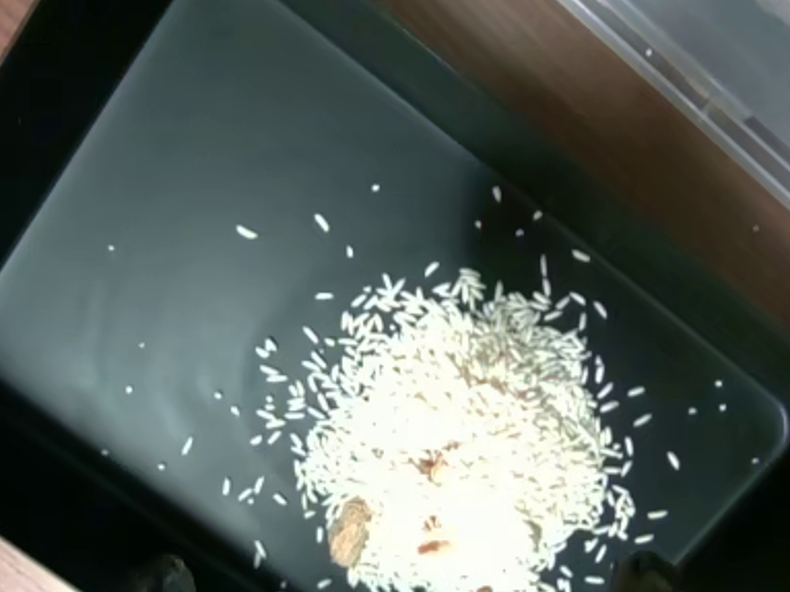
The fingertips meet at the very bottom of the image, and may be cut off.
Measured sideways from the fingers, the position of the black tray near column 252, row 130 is 4.5 cm left.
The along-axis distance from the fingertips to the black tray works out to 15.1 cm.
